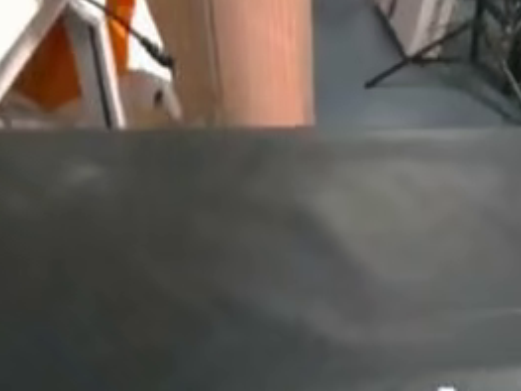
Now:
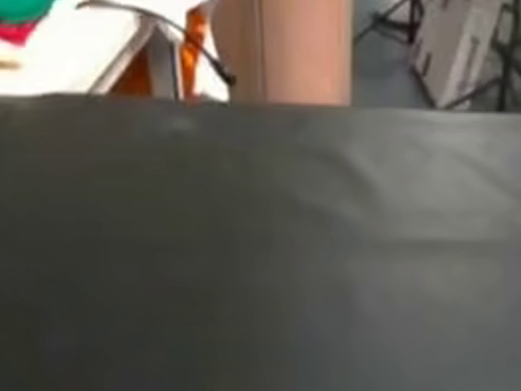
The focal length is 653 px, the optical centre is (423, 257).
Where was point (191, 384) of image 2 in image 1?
out of view
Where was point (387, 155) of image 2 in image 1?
[374, 210]
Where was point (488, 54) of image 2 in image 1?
out of view
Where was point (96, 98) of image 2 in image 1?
out of view
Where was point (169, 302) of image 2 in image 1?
out of view
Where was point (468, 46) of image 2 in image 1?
out of view
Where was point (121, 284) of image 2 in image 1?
out of view
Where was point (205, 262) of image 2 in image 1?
out of view
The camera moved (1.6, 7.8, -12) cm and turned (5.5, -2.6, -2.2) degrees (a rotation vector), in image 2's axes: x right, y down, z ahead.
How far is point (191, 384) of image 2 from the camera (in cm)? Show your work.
Same point in image 1: out of view, so can't triangulate
Depth ≈ 26.9 cm
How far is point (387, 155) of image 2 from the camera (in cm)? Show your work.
Same point in image 1: (374, 210)
Lens distortion: small
Without the rotation = (374, 210) rotated by (-5.5, 2.6, 2.2) degrees = (404, 272)
Shift in y = 272 − 155 = 117 px
Pixels from centre = 272 − 257 = 15 px
Depth = (focal length × move down − pixels from centre × move ahead) ÷ shift = (653 × 7.8 − 15 × (-12)) ÷ 117 = (5093.4 − (-180)) ÷ 117 = 5273.4 ÷ 117 = 45.1 cm
